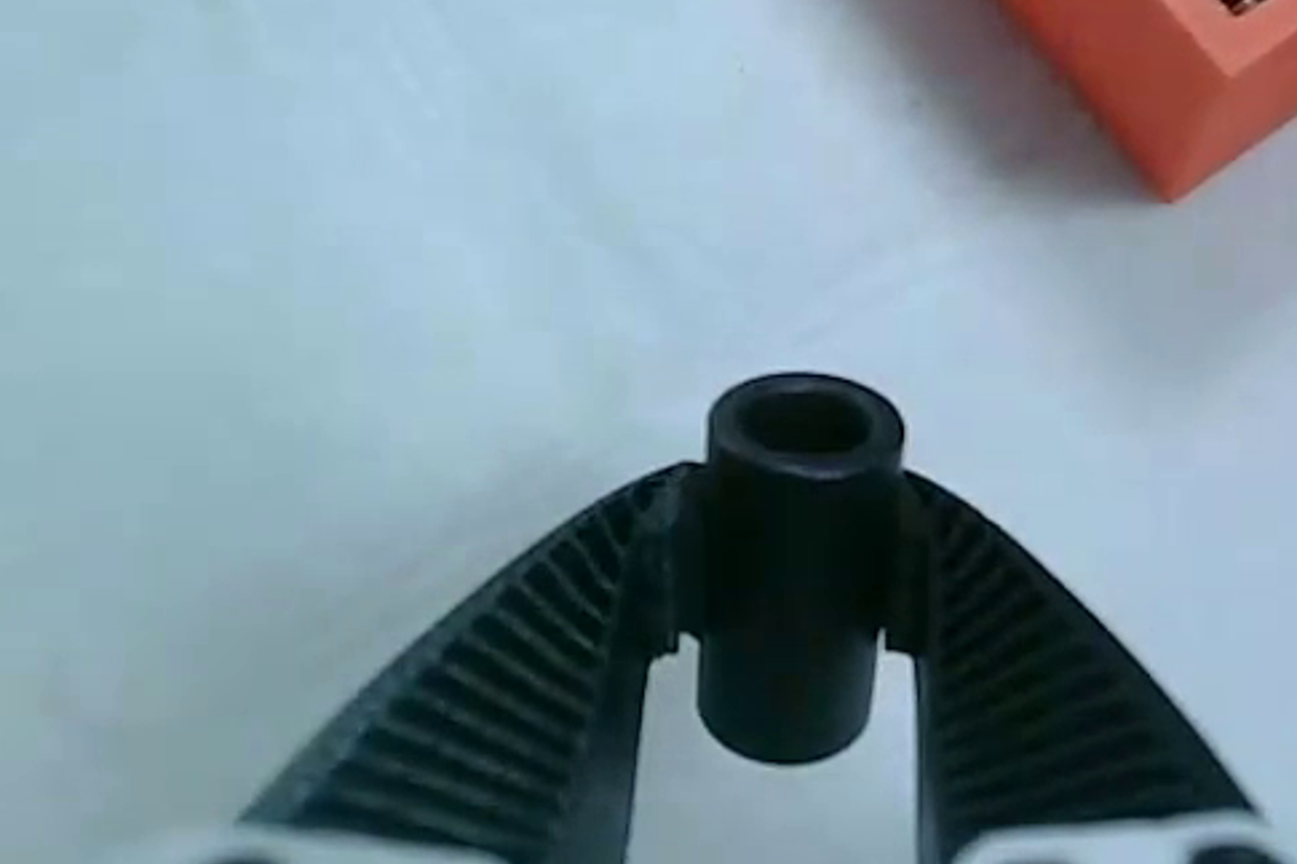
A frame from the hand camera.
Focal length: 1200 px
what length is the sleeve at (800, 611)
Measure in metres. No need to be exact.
0.04 m
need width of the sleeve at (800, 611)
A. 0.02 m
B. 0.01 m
A.
